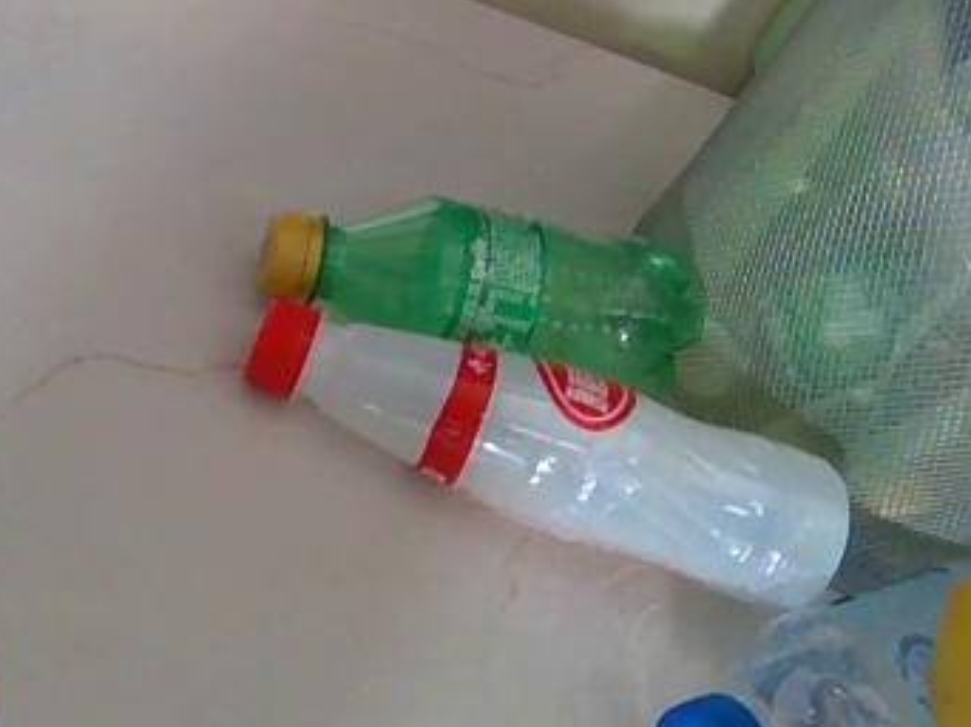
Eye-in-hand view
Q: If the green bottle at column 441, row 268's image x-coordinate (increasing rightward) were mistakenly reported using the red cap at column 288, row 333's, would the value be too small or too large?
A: too small
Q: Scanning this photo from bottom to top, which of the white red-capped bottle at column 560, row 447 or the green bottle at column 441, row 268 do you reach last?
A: the green bottle
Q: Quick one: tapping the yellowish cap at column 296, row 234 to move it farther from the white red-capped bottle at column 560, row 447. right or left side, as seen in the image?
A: right
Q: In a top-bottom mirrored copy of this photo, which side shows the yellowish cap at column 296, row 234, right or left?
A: left
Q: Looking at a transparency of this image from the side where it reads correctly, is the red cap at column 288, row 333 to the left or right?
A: left
